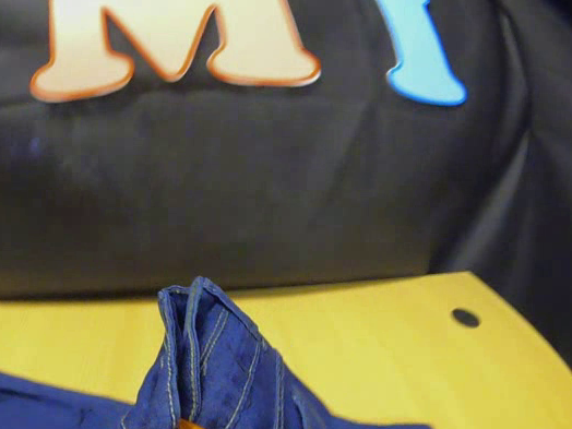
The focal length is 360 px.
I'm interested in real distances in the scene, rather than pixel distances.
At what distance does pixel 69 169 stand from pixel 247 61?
0.916 ft

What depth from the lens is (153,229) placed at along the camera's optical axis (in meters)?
0.45

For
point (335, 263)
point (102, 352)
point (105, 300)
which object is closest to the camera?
point (102, 352)

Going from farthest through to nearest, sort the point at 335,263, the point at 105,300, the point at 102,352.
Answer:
the point at 335,263 > the point at 105,300 > the point at 102,352

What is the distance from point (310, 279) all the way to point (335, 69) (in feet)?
1.20

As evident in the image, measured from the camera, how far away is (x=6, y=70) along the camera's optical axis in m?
0.30

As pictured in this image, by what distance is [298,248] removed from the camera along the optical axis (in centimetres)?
53.6

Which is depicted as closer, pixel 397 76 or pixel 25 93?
pixel 25 93

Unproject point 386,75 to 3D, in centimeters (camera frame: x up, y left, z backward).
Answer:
(24.9, -18.1, -50.6)

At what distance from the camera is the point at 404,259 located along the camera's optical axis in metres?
0.63

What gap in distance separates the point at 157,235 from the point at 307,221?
22.0 cm

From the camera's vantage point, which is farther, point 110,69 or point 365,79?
point 365,79

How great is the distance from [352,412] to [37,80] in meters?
0.54

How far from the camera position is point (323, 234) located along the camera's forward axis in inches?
21.51

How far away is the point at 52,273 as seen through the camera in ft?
1.32

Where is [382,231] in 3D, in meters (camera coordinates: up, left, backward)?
(-0.026, -0.169, -0.591)

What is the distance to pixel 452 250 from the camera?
26.97 inches

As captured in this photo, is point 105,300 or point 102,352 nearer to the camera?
point 102,352

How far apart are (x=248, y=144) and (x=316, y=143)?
100 mm

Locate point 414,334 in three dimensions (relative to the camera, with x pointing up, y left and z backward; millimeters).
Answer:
(-159, -179, -414)

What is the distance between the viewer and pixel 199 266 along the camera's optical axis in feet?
1.59

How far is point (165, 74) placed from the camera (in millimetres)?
385

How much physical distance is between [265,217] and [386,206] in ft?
0.71
